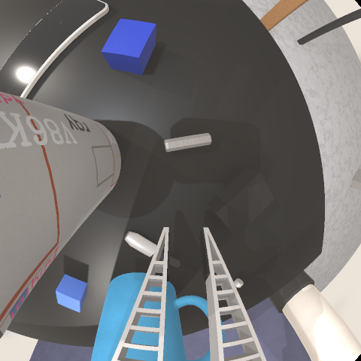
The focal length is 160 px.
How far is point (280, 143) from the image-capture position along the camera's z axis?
0.132 m

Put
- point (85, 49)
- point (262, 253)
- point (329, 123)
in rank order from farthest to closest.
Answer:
point (329, 123), point (262, 253), point (85, 49)

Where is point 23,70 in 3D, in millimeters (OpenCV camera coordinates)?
(-141, -103, 71)

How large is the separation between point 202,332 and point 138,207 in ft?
1.554

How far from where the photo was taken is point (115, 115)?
10.7 cm

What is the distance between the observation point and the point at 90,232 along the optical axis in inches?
4.86

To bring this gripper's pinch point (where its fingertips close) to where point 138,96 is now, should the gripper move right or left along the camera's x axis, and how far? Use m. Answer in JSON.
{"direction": "left", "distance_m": 0.034}

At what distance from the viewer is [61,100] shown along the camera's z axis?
0.095 meters

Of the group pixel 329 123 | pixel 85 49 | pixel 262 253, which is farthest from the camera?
pixel 329 123

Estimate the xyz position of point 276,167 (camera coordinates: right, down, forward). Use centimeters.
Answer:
(9.2, -1.2, 13.7)

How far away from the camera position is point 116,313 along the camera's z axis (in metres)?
0.090

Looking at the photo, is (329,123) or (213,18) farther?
(329,123)

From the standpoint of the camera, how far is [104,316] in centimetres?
9.1

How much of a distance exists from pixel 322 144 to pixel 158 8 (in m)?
1.855

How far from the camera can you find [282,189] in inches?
5.65

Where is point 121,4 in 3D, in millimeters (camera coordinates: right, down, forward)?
(-50, -167, 79)

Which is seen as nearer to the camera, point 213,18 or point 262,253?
point 213,18

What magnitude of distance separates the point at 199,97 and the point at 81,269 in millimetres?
200

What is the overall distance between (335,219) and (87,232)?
2724 mm

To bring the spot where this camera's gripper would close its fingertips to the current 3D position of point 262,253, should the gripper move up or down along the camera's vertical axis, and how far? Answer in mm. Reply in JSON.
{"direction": "down", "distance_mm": 51}

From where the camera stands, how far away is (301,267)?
189 mm

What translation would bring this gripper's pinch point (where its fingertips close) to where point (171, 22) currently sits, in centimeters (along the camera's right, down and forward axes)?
(-0.7, -17.1, -0.4)

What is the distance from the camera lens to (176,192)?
0.416 feet

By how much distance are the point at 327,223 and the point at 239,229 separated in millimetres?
2419

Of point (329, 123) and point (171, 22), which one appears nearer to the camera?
point (171, 22)

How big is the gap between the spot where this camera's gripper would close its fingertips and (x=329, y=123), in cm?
206.1

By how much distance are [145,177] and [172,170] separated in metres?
0.021
